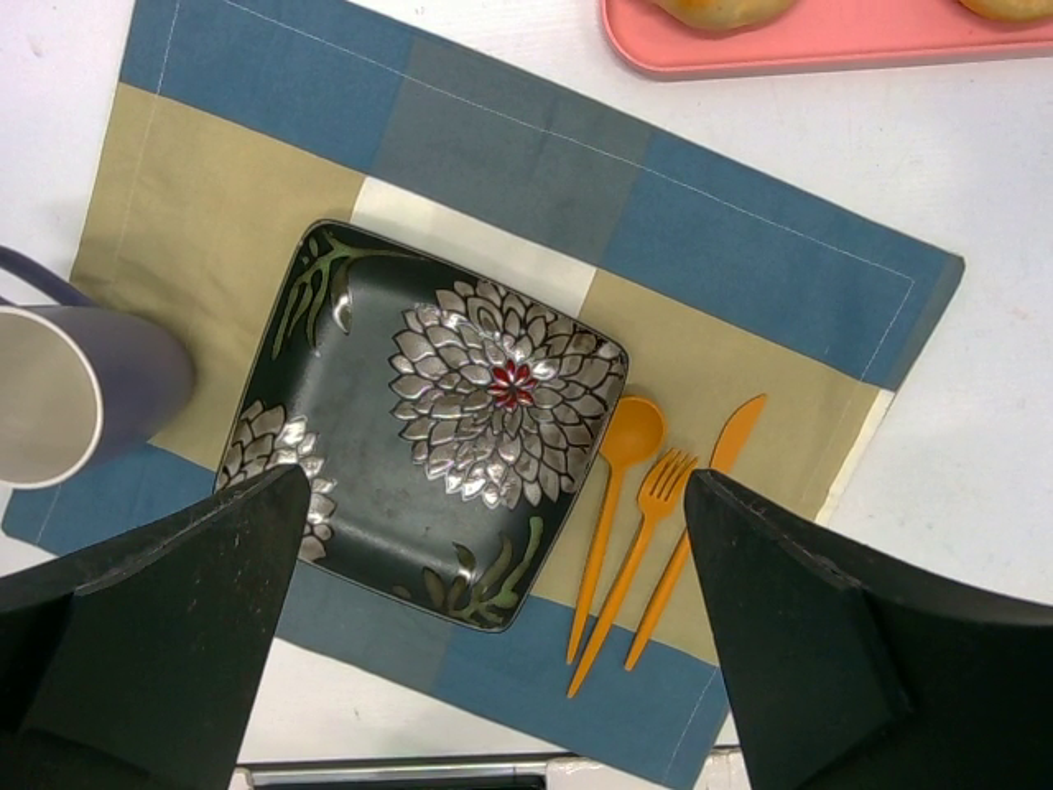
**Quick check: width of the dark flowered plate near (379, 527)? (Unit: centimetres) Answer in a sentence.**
In reality, the dark flowered plate near (379, 527) is 19 cm wide.

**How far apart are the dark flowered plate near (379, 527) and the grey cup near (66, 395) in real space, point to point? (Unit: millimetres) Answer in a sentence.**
The grey cup near (66, 395) lies at a distance from the dark flowered plate near (379, 527) of about 186 mm.

